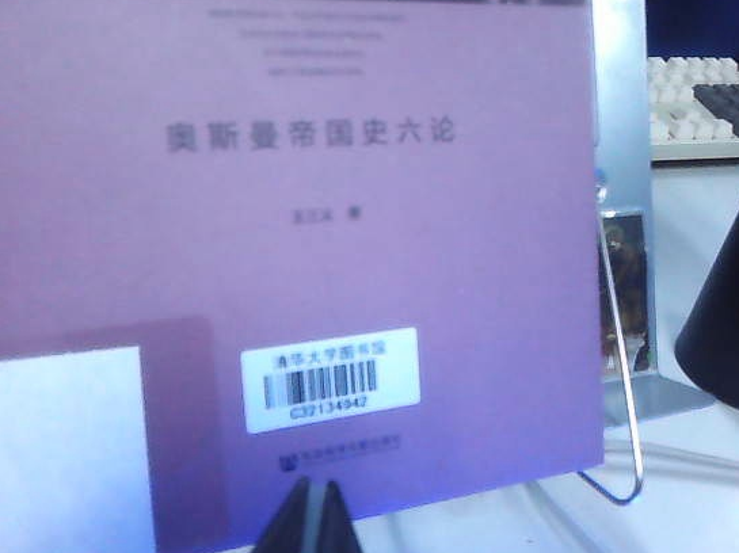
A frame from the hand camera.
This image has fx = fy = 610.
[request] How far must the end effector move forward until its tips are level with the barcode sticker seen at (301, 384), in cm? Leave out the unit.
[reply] 4.2
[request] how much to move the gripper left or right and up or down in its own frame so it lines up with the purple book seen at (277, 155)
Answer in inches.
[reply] left by 0.5 / up by 1.3
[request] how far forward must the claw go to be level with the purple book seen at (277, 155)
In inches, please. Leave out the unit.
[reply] 2.3
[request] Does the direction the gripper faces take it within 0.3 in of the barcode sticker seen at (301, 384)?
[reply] no
